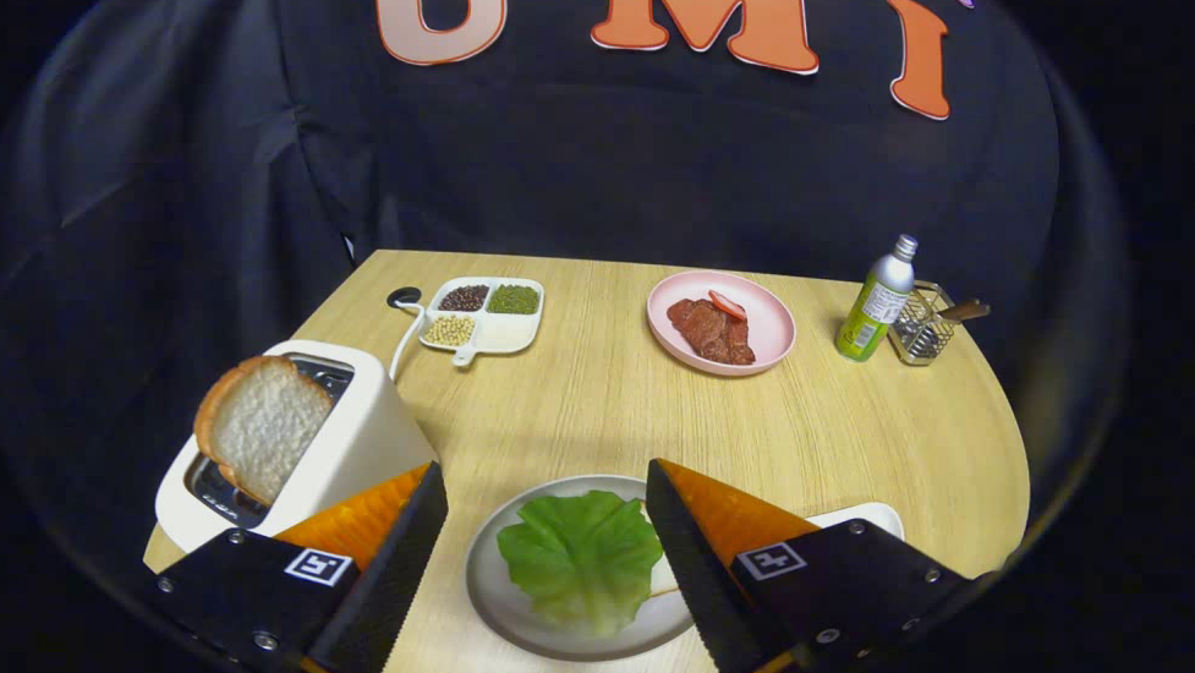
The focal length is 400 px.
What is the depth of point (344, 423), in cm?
19.9
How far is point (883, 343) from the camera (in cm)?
43.9
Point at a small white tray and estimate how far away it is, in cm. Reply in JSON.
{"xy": [500, 330], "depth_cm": 50.8}
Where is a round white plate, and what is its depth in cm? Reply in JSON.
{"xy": [500, 600], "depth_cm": 22.1}
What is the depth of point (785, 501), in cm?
28.3
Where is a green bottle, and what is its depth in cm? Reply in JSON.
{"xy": [854, 343], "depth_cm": 41.2}
